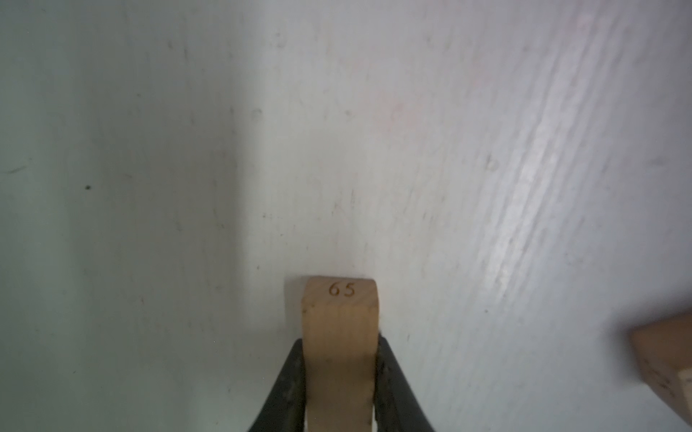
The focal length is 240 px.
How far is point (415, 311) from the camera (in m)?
0.09
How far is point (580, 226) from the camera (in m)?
0.07
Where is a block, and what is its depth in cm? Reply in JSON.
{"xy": [340, 305], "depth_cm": 7.4}
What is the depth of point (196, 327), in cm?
10.1
